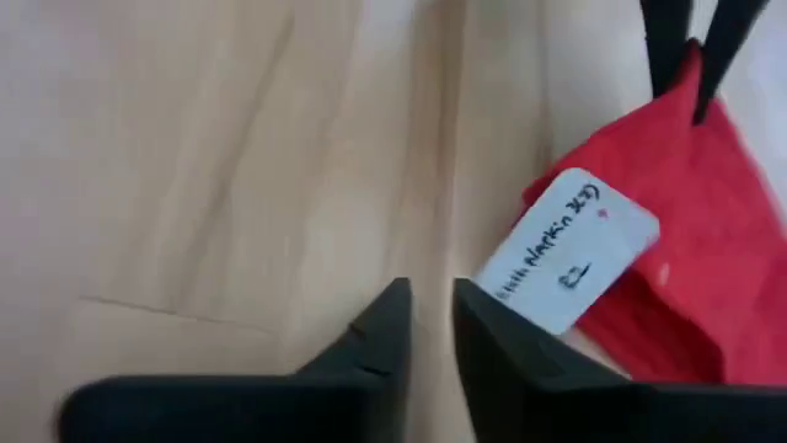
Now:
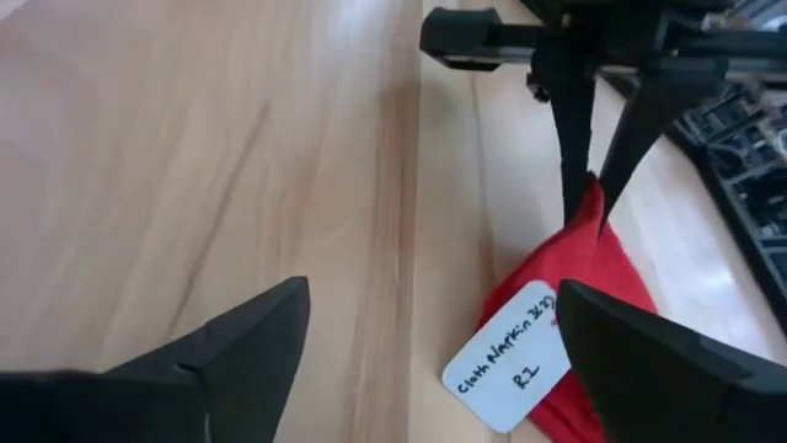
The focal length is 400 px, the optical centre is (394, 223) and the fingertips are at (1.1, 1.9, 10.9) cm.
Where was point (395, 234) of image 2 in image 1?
[433, 141]
